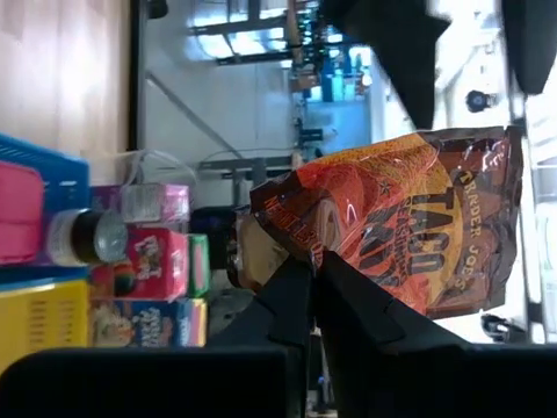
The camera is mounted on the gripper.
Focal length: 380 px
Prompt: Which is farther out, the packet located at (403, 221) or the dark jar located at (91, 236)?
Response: The dark jar

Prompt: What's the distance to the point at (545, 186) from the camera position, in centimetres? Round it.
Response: 320 centimetres

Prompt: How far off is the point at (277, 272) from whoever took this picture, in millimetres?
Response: 90 millimetres

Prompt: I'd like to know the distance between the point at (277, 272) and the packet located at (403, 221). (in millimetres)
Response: 58 millimetres

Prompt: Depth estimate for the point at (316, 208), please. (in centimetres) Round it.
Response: 11 centimetres

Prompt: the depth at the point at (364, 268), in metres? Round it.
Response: 0.12 metres

